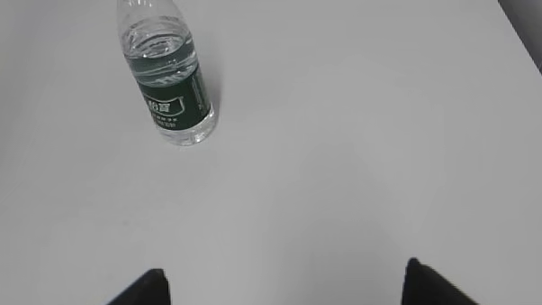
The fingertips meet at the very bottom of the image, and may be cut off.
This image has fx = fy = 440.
Centering the claw on the bottle at [157, 44] means moving it 4in left and 2in up.
The forward distance from the fingertips along the gripper's axis to the bottle at [157, 44] is 11in.
